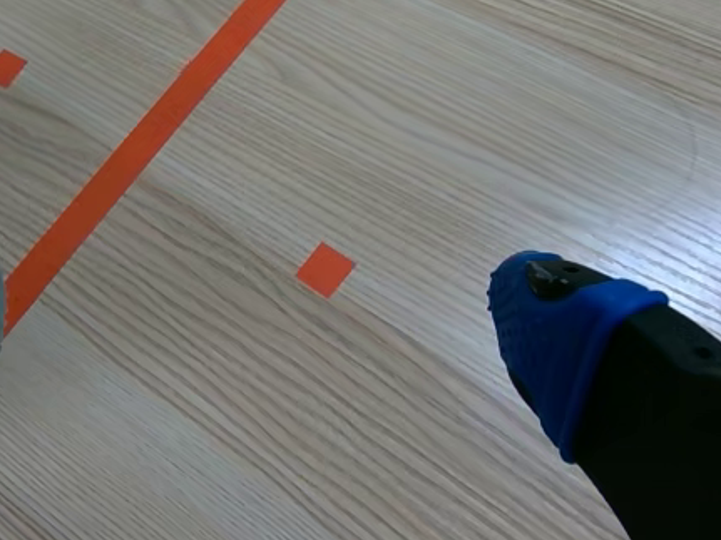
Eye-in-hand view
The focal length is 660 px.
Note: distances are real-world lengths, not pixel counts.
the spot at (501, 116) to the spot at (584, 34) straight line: 6.2 centimeters
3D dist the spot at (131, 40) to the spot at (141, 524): 24.5 centimeters
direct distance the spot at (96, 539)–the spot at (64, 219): 14.8 centimeters
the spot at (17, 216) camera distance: 31.0 centimeters
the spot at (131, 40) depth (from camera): 34.3 centimeters
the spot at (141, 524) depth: 26.0 centimeters
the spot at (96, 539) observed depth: 25.8 centimeters
